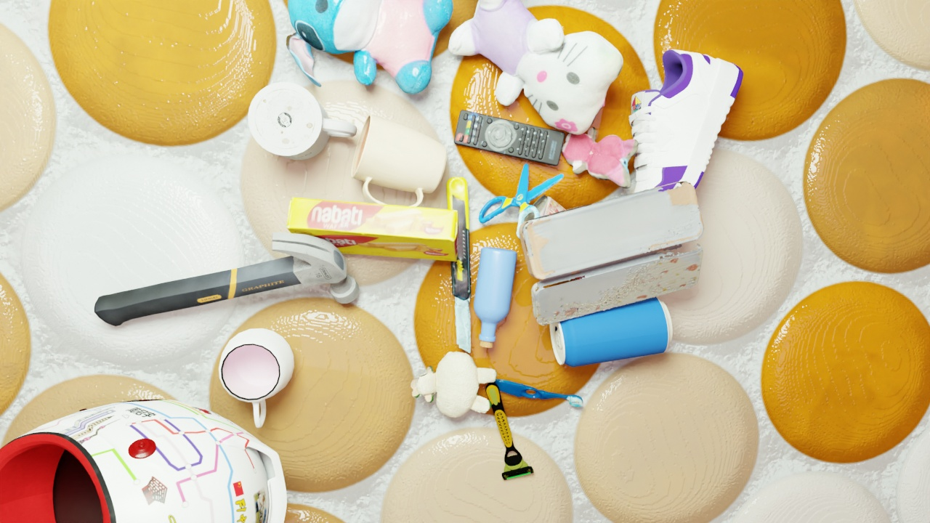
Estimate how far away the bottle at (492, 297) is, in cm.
87.7
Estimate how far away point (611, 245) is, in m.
0.776
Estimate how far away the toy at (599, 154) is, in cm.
87.3
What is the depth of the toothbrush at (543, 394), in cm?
91.3
